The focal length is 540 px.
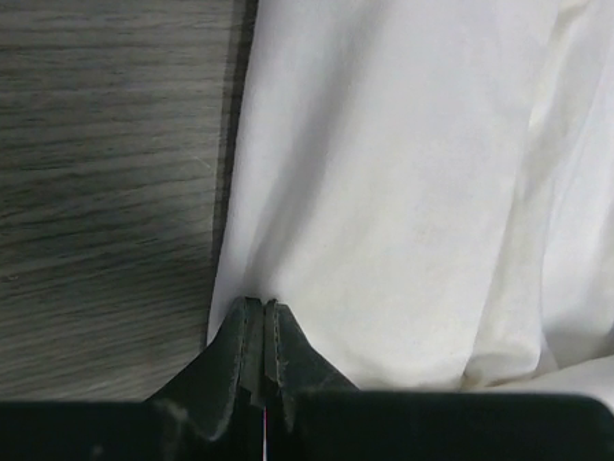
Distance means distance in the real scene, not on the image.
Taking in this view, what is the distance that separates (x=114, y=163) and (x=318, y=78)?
53 millimetres

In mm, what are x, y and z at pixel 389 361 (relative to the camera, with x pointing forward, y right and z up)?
(180, 27, -44)

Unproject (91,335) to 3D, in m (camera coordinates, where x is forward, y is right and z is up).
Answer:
(0.129, -0.054, -0.026)

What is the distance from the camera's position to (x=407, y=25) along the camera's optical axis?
140mm

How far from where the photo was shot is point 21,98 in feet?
0.34

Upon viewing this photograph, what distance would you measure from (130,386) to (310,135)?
0.269ft

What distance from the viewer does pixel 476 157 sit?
0.17m

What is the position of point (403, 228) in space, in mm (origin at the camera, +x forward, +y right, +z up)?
(162, 28, 1)

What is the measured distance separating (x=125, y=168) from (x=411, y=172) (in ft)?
0.26

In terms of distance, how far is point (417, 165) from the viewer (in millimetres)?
157

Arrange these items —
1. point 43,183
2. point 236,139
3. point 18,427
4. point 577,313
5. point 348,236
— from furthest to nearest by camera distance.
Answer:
point 577,313, point 348,236, point 236,139, point 43,183, point 18,427

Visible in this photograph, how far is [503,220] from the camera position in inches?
7.25

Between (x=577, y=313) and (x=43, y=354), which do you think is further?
(x=577, y=313)

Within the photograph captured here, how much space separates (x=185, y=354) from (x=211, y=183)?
0.163 feet

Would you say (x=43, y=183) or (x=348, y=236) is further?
(x=348, y=236)

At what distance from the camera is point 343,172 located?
0.14 m

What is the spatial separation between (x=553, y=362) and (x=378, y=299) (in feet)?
0.38

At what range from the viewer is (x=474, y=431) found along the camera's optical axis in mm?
34

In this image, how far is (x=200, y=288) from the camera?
142 millimetres

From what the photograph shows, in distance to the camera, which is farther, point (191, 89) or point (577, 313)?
point (577, 313)

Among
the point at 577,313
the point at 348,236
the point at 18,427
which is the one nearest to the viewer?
the point at 18,427

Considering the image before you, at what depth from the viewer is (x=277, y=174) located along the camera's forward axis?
13.8cm
